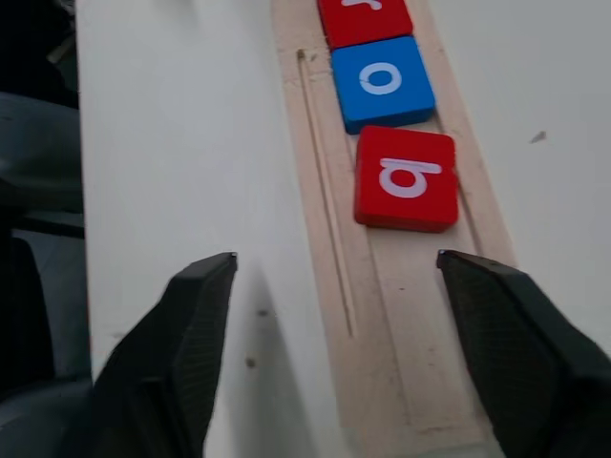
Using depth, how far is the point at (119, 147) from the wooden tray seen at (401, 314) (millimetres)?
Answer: 121 millimetres
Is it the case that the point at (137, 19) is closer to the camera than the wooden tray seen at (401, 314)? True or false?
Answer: False
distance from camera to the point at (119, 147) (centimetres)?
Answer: 14.6 centimetres
